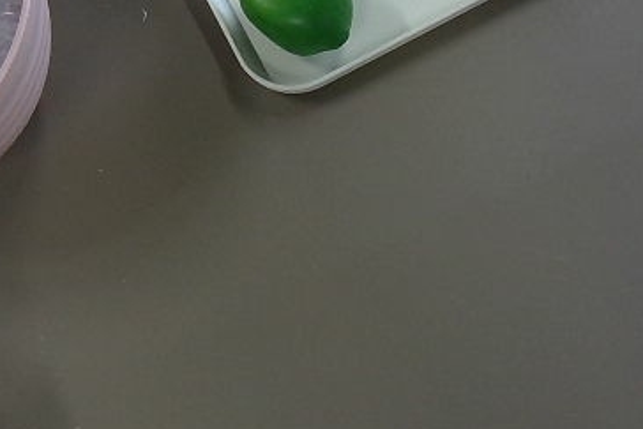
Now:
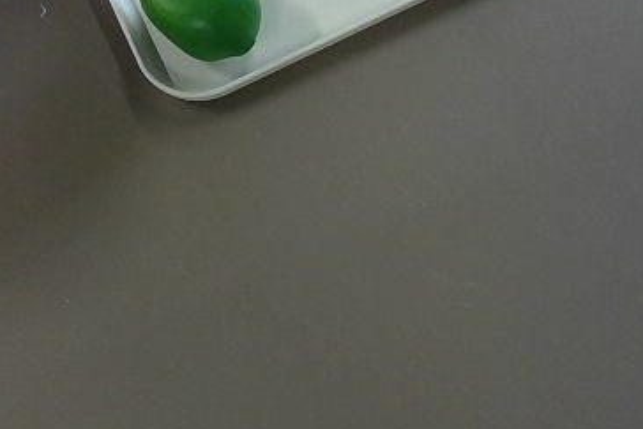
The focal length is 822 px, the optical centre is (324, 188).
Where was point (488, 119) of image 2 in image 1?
[574, 100]
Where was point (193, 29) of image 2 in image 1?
[292, 25]
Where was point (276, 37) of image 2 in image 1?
[366, 31]
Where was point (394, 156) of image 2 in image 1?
[485, 138]
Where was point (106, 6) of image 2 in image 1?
[205, 8]
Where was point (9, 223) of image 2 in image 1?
[126, 213]
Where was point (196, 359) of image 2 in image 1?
[308, 334]
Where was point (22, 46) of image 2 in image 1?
[127, 49]
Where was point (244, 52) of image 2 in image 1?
[338, 45]
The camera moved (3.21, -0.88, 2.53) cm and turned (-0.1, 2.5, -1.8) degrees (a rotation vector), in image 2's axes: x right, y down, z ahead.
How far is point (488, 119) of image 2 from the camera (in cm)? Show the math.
In image 1: (574, 100)
Lens distortion: small
Without the rotation = (574, 100) rotated by (0.1, -2.5, 1.8) degrees = (538, 107)
Disparity in x = 538 − 488 = 50 px
Pixels from centre = 538 − 324 = 214 px
Depth = (focal length × move right − pixels from centre × move ahead) ÷ disparity = (822 × 3.21 − 214 × 2.53) ÷ 50 = (2638.62 − 541.42) ÷ 50 = 2097.2 ÷ 50 = 41.9 cm
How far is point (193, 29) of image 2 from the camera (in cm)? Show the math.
In image 1: (292, 25)
Lens distortion: small
Without the rotation = (292, 25) rotated by (0.1, -2.5, 1.8) degrees = (261, 22)
Disparity in x = 261 − 193 = 68 px
Pixels from centre = 261 − 324 = -63 px
Depth = (focal length × move right − pixels from centre × move ahead) ÷ disparity = (822 × 3.21 − (-63) × 2.53) ÷ 68 = (2638.62 − (-159.39)) ÷ 68 = 2798.01 ÷ 68 = 41.1 cm
